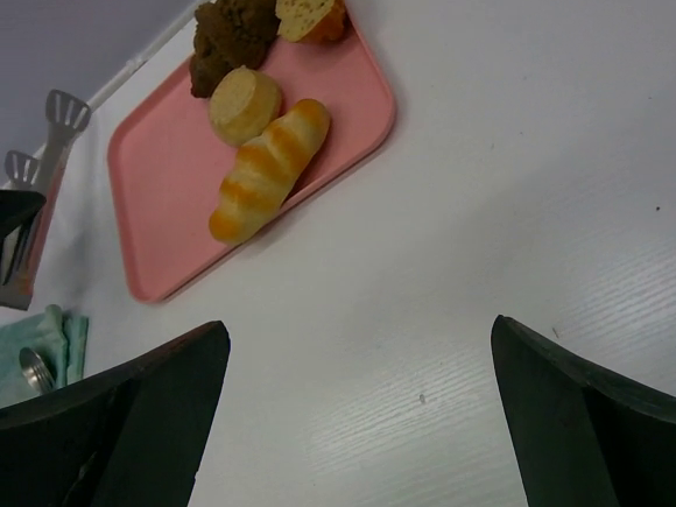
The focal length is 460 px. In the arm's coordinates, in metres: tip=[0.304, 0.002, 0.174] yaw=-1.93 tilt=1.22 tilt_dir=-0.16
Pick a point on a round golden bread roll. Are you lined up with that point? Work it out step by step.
Round golden bread roll: at (247, 98)
Going straight down, the gripper lands at: (491, 365)
Gap right in the image ≈ -0.162 m
Gap up in the image ≈ 0.215 m
Image right, in the arm's axes = (cos(yaw), sin(yaw)) = (cos(-1.93), sin(-1.93)) = (-0.352, -0.936)
Image up, in the arm's axes = (-sin(yaw), cos(yaw)) = (0.936, -0.352)
Move = gap right × image right + gap up × image up = -0.162 × (-0.352, -0.936) + 0.215 × (0.936, -0.352) = (0.258, 0.076) m
New position = tip + move = (0.304, 0.002) + (0.258, 0.076) = (0.562, 0.078) m
Distance to move = √(0.258² + 0.076²) = 0.269 m
Lined up (within 0.02 m)? 0.269 ≥ 0.02, so no
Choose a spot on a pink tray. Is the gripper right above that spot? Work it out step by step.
Pink tray: at (169, 162)
Going straight down, the gripper lands at: (491, 365)
Gap right in the image ≈ -0.299 m
Gap up in the image ≈ 0.215 m
Image right, in the arm's axes = (cos(yaw), sin(yaw)) = (cos(-1.93), sin(-1.93)) = (-0.352, -0.936)
Image up, in the arm's axes = (-sin(yaw), cos(yaw)) = (0.936, -0.352)
Move = gap right × image right + gap up × image up = -0.299 × (-0.352, -0.936) + 0.215 × (0.936, -0.352) = (0.306, 0.204) m
New position = tip + move = (0.304, 0.002) + (0.306, 0.204) = (0.610, 0.206) m
Distance to move = √(0.306² + 0.204²) = 0.368 m
Lined up (within 0.02 m)? 0.368 ≥ 0.02, so no
